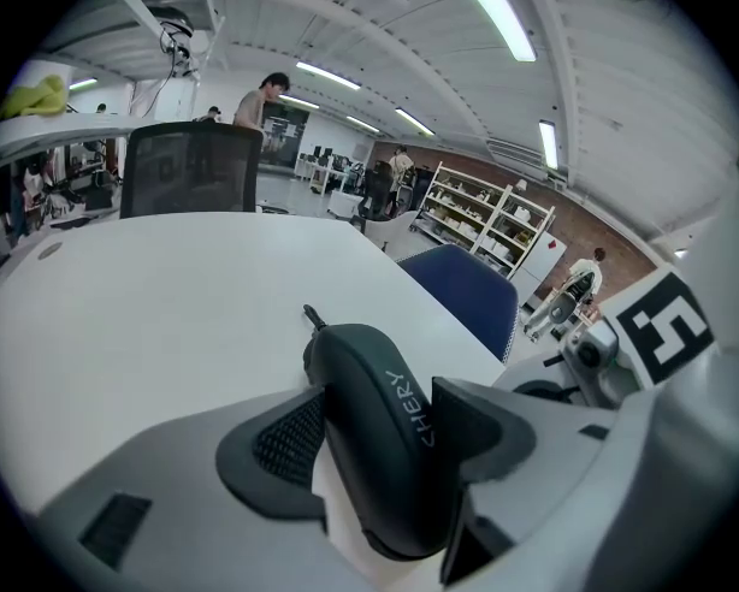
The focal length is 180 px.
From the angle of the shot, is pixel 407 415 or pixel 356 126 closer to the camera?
pixel 407 415

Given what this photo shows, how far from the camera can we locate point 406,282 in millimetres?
340

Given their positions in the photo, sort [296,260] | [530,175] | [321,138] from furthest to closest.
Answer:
[321,138] > [530,175] > [296,260]

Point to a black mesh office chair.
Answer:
(187, 170)

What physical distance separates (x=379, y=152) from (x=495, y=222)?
427.0cm

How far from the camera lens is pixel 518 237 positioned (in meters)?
3.02

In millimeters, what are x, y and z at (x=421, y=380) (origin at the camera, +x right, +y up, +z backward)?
(56, -93, -183)

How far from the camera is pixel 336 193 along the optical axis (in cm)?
312.1

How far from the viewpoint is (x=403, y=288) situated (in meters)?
0.32

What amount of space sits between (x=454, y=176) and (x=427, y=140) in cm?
156.2

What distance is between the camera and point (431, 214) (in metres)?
4.53

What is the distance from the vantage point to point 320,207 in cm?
348.3

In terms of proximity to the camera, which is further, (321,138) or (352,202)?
(321,138)

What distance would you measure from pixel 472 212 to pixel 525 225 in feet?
4.18

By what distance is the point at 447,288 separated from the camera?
19.29 inches

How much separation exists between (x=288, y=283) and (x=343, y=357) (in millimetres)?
158

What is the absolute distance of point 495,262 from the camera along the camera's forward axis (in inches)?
135.40

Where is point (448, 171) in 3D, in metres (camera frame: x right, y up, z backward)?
(2.017, 3.232, -3.908)
